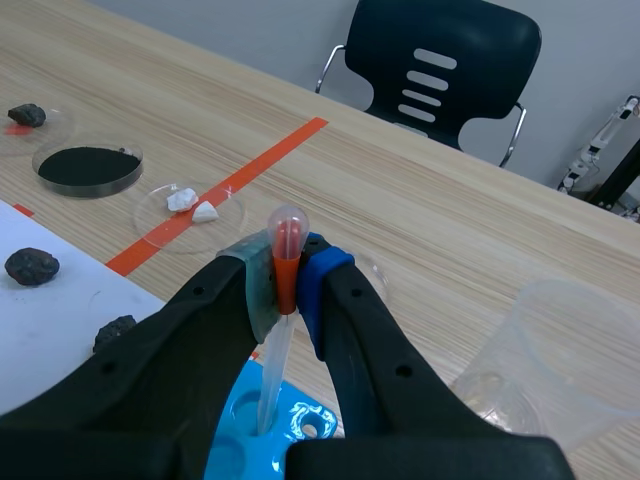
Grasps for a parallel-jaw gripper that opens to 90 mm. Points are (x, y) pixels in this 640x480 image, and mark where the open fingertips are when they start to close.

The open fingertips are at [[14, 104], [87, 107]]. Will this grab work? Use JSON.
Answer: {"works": false, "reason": "misses"}

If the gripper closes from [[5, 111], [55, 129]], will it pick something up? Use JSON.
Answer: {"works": true}

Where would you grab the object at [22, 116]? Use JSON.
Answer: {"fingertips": [[4, 126], [54, 116]]}

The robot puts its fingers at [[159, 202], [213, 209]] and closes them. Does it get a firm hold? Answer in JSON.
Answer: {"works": false, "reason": "blocked"}

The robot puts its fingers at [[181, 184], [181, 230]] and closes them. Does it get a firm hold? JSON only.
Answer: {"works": true}

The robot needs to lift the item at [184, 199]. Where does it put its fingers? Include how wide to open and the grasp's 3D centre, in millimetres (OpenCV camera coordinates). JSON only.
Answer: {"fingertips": [[163, 221], [200, 189]], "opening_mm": 52, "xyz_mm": [-125, -29, 342]}

